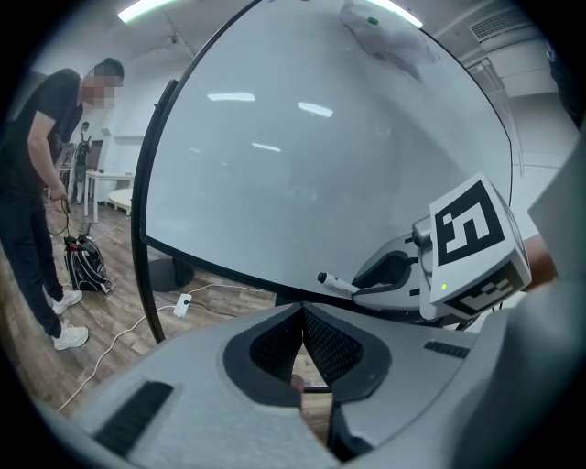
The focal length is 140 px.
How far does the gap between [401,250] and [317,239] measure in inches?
4.49

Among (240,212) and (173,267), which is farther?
(173,267)

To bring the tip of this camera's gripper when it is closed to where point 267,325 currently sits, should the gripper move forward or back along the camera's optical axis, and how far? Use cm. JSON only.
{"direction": "back", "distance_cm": 4.2}

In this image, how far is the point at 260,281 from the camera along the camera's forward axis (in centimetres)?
21.0

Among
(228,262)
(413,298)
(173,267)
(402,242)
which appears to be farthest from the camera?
(173,267)

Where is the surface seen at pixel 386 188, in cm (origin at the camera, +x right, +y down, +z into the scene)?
(13.7, -6.7, 17.9)

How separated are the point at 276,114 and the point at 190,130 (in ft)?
0.446

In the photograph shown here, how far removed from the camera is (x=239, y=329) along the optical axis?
6.2 centimetres

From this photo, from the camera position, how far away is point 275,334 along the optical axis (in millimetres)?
67

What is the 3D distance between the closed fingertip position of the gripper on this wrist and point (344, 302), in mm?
151

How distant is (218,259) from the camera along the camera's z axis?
0.201 meters

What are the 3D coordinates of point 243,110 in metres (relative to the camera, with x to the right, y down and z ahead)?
(-0.075, -0.174, 0.149)

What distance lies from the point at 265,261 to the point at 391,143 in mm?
267

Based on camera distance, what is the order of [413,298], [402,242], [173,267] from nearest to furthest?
[413,298]
[402,242]
[173,267]

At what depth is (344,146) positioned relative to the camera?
16.6 cm

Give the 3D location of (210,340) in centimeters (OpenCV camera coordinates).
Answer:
(-4.2, 5.2, 5.0)

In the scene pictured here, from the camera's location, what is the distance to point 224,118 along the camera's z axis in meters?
0.151

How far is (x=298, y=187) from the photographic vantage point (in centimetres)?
17.9

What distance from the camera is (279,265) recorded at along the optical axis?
204 millimetres

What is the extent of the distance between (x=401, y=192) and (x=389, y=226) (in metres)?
0.058

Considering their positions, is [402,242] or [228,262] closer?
[402,242]

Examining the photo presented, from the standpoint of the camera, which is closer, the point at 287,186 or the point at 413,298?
the point at 413,298

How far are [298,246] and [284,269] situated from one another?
43mm

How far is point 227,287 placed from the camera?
1212 mm

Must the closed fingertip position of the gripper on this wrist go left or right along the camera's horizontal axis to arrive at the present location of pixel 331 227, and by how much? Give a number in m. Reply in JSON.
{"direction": "right", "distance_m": 0.043}

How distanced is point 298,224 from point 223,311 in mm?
1166

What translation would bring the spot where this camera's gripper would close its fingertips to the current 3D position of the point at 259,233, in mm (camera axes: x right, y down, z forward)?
(-60, -53, 82)
